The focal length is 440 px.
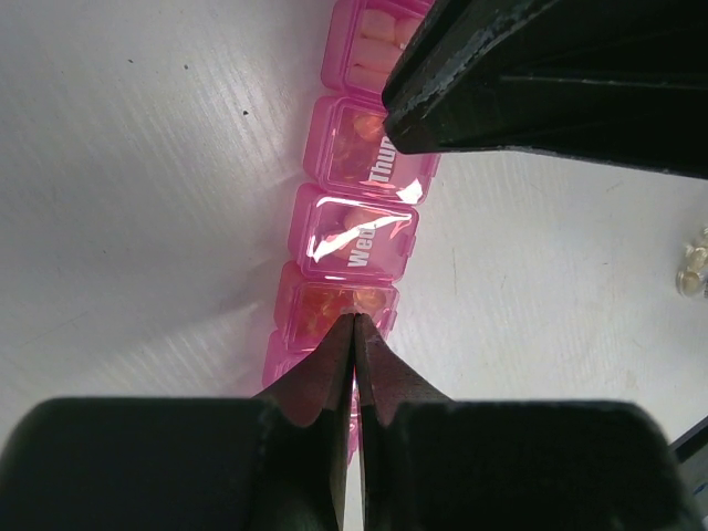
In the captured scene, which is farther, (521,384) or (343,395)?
(521,384)

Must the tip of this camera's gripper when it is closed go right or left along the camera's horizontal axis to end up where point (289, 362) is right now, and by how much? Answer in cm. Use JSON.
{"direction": "left", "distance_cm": 2.2}

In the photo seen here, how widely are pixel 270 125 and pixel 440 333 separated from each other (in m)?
0.119

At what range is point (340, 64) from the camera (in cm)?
12.9

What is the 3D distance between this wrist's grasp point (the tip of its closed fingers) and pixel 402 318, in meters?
0.046

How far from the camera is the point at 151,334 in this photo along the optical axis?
15.2 centimetres

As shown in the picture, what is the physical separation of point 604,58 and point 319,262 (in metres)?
0.099

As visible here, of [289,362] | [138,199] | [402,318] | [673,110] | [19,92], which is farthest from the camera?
[402,318]

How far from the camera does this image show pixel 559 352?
24.3 centimetres

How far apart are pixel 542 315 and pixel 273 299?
141 mm

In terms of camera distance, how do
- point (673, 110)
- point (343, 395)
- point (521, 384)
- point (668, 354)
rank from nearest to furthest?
point (673, 110) < point (343, 395) < point (521, 384) < point (668, 354)

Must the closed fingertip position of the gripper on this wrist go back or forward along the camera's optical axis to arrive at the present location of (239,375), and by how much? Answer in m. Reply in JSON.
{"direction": "forward", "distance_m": 0.022}

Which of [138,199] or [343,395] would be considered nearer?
[343,395]

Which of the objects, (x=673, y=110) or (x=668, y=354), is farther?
(x=668, y=354)

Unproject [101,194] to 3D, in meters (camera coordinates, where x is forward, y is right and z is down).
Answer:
(0.129, -0.074, -0.024)

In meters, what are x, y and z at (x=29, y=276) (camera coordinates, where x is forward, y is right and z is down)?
(0.131, -0.097, 0.000)

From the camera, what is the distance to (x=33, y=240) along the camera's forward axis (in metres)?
0.128

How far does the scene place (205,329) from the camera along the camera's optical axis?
6.22 inches

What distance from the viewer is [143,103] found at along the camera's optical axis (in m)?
0.123

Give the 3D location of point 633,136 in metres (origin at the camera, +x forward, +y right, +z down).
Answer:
(0.075, 0.049, -0.024)

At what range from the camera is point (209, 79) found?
0.127 metres

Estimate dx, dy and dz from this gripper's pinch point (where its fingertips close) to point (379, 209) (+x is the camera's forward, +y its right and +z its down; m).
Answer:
(-0.001, 0.011, -0.039)

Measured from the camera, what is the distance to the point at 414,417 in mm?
34

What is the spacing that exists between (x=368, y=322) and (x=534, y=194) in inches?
4.14

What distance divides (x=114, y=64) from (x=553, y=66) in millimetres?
110

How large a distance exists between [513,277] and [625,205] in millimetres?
70

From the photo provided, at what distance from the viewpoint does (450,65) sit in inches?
3.39
